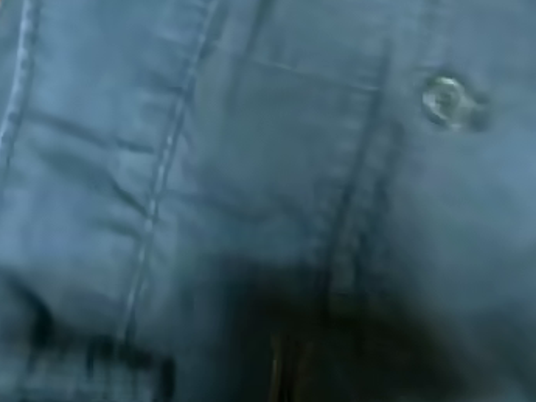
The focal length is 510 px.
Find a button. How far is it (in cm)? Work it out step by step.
Location: (454, 109)
Opposite edges: (453, 78), (453, 128)
Apparent size = 128 - 78 = 50 px
Physical size ~ 1.8 cm
Depth = focal length * physical size / apparent size = 510 * 1.8 / 50 = 18.4 cm
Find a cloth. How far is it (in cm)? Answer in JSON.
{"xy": [368, 123], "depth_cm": 16.9}
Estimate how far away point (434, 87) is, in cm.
17.6
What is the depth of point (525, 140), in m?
0.19
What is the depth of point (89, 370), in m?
0.15
